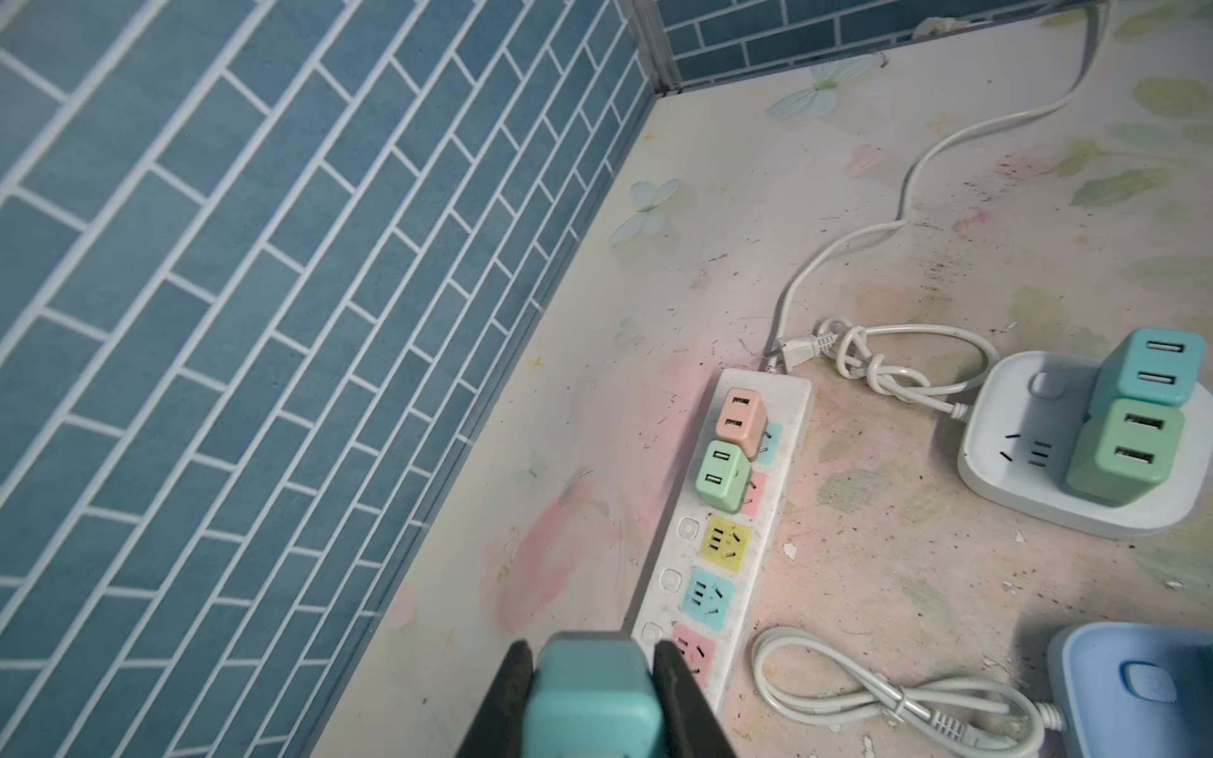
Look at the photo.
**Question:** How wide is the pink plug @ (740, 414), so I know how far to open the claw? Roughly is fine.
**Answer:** ~4 centimeters.

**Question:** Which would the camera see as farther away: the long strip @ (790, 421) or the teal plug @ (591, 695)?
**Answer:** The long strip.

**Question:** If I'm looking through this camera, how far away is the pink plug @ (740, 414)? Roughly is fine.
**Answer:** ~33 centimeters.

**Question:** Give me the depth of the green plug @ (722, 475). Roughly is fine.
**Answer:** ~32 centimeters.

